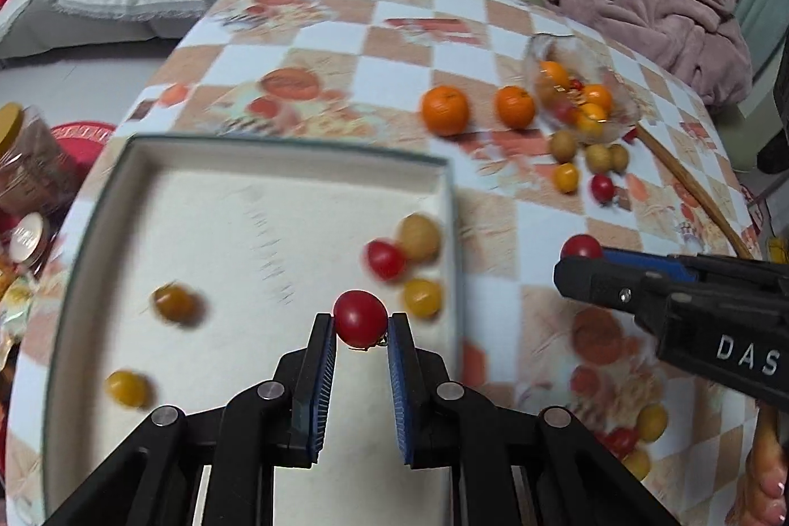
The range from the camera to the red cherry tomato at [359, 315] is 5 inches.
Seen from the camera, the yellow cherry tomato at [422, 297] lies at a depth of 7 inches.
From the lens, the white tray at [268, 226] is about 8 inches away.
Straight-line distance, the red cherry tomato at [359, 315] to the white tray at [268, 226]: 4 inches.
